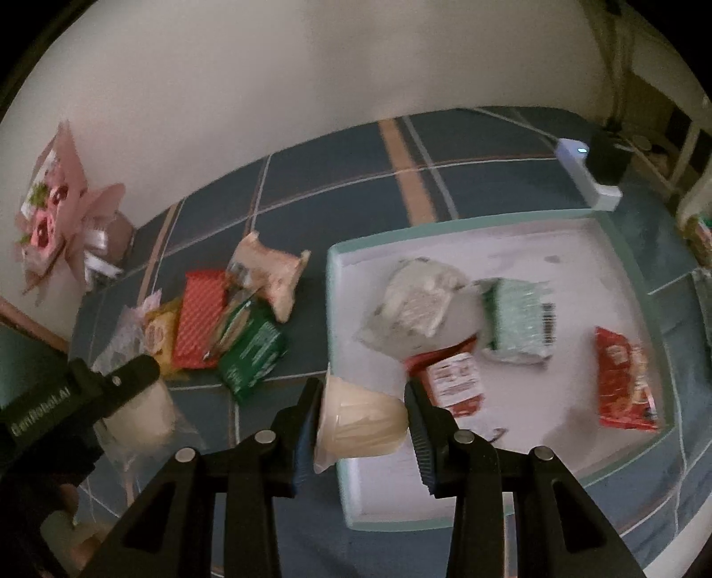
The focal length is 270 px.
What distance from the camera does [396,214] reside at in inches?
10.90

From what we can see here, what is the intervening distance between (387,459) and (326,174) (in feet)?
1.12

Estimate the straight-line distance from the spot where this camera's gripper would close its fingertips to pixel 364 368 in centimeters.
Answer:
8.7

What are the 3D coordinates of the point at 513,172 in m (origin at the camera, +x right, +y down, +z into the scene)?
(0.192, -0.176, 0.272)

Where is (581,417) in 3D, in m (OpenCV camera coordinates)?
(0.177, 0.084, 0.153)

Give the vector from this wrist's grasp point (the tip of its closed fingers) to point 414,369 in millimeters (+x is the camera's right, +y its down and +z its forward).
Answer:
(36, 2, 52)

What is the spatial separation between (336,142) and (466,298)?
0.33 metres

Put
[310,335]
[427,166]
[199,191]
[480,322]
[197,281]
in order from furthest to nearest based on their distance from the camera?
[199,191], [427,166], [197,281], [310,335], [480,322]

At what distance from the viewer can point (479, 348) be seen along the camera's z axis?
0.18m

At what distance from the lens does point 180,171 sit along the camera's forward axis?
387mm

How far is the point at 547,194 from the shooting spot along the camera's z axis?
0.809 ft

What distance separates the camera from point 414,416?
0.10 m

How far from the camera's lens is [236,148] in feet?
1.25

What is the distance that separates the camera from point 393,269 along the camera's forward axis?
24.7 cm

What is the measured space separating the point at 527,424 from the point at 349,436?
0.15 meters

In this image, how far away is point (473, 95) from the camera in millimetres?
329

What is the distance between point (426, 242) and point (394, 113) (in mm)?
295

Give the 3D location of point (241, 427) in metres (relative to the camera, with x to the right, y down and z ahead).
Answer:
(-0.109, 0.106, 0.218)

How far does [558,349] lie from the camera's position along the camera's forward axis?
0.595ft

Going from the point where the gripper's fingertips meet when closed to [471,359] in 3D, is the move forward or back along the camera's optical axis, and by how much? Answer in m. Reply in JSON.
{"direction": "forward", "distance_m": 0.045}

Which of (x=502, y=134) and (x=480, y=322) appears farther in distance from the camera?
(x=502, y=134)

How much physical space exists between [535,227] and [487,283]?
3.84 inches

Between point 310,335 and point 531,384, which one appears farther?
point 310,335

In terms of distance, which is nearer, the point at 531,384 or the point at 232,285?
the point at 531,384

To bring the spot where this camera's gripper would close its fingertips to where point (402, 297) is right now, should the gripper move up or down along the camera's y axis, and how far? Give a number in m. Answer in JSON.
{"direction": "up", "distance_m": 0.048}

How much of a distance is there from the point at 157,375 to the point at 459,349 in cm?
19.3

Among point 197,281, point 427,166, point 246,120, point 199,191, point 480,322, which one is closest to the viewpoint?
point 480,322
